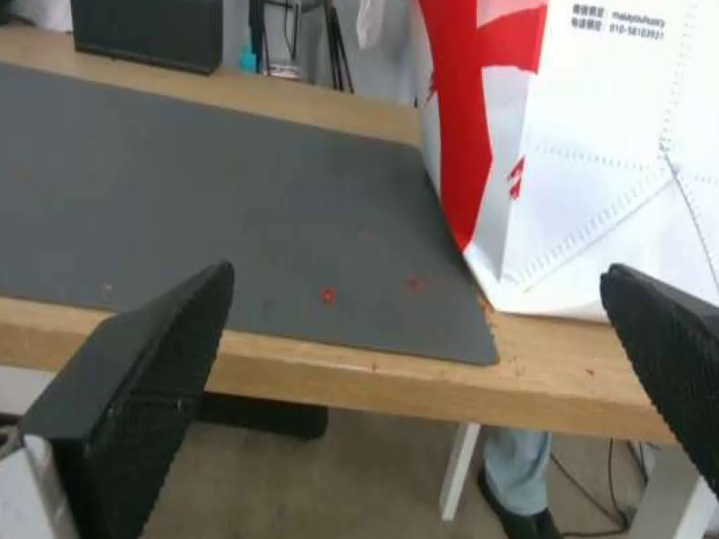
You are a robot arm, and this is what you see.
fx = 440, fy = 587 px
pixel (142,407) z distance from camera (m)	0.079
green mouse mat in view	NO
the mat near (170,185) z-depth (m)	0.387
